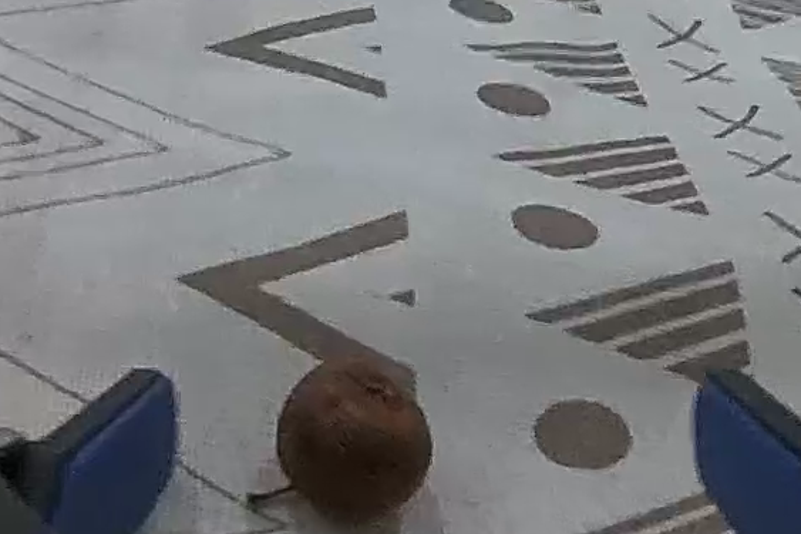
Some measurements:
Input: For a two-finger grasp, how wide is the small round brown fruit at 354,433?
Output: Around 2.5 cm.
Input: distance camera the small round brown fruit at 354,433
Output: Around 15.6 cm.
